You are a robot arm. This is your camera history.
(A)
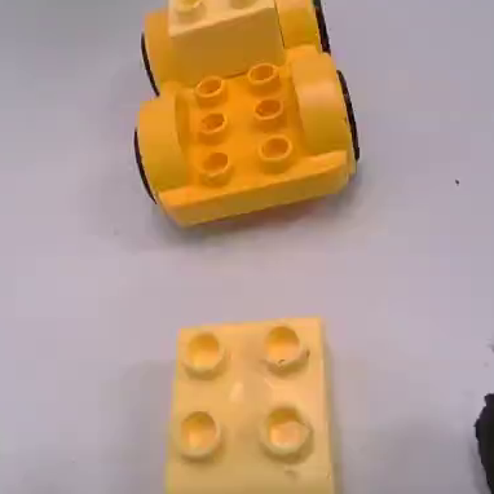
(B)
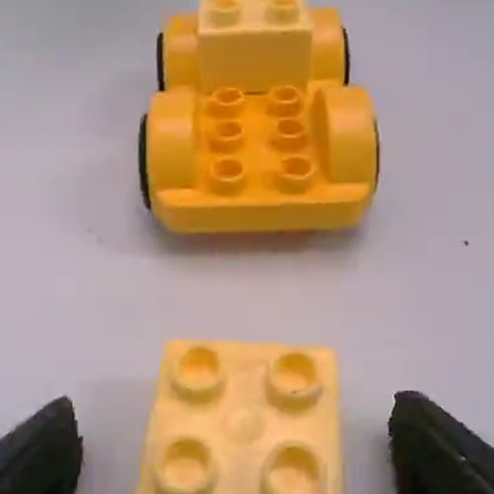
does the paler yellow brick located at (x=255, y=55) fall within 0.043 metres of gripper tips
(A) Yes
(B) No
B

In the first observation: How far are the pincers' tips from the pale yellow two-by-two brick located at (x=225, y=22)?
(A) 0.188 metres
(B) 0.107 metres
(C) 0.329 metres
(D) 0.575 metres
B

